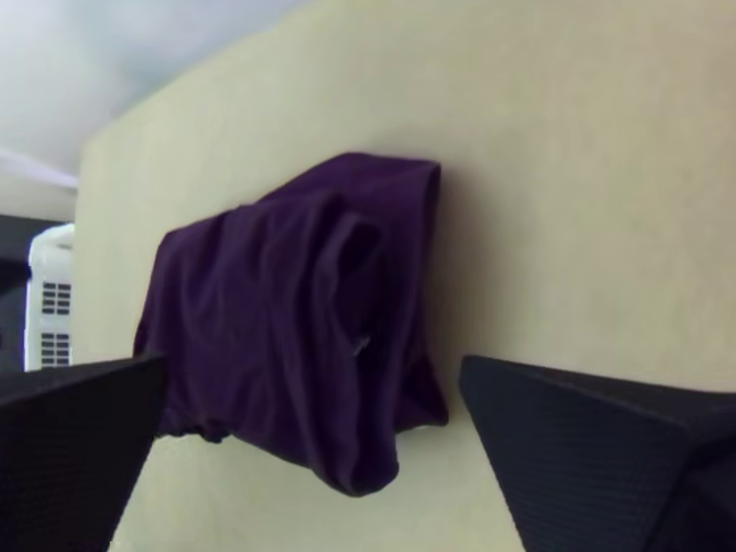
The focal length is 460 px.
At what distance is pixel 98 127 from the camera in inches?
27.89

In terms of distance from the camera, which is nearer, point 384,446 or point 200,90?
point 384,446

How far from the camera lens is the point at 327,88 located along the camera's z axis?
1.019 feet

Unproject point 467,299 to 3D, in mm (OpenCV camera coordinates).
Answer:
(54, 13, 243)

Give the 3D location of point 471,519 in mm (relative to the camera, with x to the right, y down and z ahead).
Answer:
(63, 140, 231)

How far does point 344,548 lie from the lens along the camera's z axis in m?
0.282

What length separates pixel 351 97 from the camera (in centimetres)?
29.7

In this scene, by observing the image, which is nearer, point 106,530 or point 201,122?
point 106,530

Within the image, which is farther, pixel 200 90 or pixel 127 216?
pixel 127 216

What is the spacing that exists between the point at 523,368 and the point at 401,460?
201mm

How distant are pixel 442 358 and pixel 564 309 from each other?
0.074m

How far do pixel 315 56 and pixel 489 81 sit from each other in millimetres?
148

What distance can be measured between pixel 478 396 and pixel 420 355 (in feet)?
0.456

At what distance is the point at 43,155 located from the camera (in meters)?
0.792

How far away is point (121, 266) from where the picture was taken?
50.5 cm

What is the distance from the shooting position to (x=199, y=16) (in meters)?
0.443

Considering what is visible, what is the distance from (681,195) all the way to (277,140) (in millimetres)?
282

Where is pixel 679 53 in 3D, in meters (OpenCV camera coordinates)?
(0.163, -0.108, 0.170)

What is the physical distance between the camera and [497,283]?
0.234 m

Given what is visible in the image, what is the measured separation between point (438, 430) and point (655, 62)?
23.3cm

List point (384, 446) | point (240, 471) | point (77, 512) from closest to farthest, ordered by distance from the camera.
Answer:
point (77, 512), point (384, 446), point (240, 471)

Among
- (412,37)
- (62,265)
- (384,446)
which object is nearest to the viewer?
(384,446)

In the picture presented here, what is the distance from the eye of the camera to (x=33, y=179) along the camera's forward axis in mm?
923
